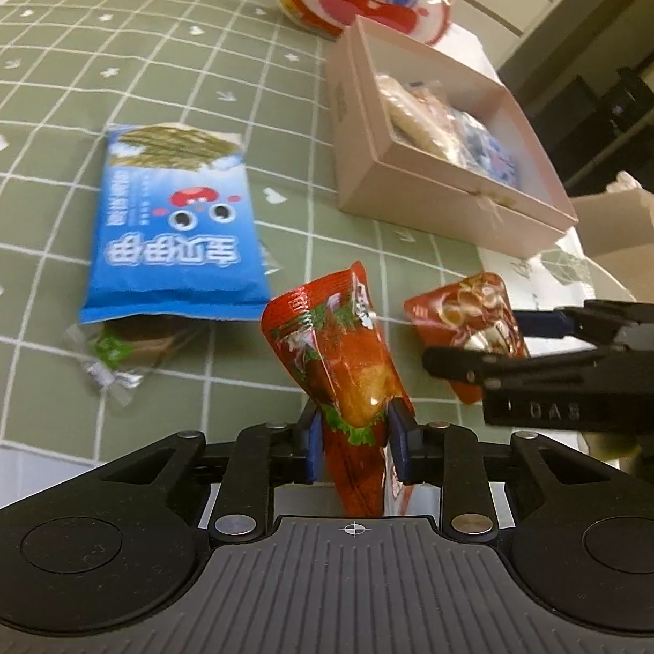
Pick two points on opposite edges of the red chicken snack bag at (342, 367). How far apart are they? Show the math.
Actual size ≈ 6.8 cm
Opposite edges: (306, 284), (384, 463)
Size in the image = √((384 - 306)² + (463 - 284)²) = 195 px
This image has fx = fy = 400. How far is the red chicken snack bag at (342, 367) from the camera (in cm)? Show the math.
Depth = focal length × actual size / size in the image = 400 × 6.8 / 195 = 13.9 cm
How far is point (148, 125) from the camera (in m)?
0.23
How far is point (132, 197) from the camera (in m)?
0.18
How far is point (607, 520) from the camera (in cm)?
5.4
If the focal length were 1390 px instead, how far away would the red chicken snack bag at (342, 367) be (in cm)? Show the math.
Depth = focal length × actual size / size in the image = 1390 × 6.8 / 195 = 48.5 cm
